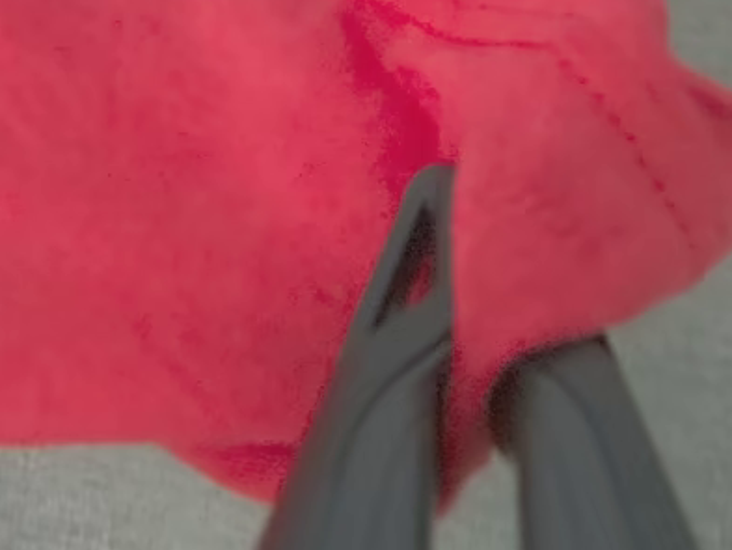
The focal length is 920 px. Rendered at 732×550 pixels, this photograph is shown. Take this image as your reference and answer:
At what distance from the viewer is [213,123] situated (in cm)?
16.7

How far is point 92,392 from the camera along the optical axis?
0.176 metres

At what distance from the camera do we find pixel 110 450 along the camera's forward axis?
178mm

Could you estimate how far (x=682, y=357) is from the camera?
16.4cm

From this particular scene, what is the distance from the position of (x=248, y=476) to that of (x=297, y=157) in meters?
0.059

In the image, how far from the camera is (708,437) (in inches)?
6.50

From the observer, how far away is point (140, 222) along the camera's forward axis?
17.1cm

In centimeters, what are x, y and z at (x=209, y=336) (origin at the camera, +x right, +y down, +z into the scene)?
(-2.8, 1.0, 17.2)

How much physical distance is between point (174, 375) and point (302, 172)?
0.144ft

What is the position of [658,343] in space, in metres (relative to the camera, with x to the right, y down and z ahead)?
(0.053, 0.012, 0.164)

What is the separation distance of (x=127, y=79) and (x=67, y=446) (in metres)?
0.069

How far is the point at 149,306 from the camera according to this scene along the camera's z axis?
172 millimetres

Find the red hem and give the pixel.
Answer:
(615, 112)

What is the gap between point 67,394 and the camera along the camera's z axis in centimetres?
17.6
